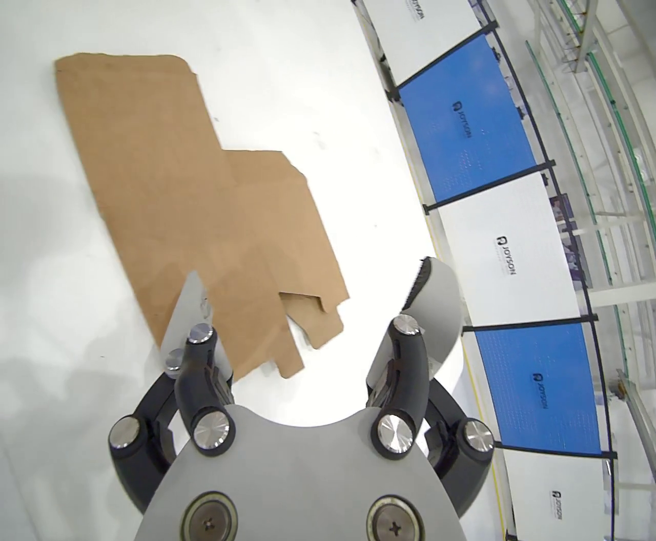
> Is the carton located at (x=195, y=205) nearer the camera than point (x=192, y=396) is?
no
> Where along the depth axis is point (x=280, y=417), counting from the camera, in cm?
The range from the camera to point (x=280, y=417) is 17.4 cm.
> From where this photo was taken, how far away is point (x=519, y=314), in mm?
The estimated depth of point (x=519, y=314) from the camera is 2374 mm.
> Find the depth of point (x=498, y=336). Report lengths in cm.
Relative to the camera, point (x=498, y=336) sits at a depth of 254.0 cm.
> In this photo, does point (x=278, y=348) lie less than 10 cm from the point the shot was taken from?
no
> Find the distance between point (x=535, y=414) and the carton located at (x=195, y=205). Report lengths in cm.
The distance of point (x=535, y=414) from the carton located at (x=195, y=205) is about 369.4 cm.
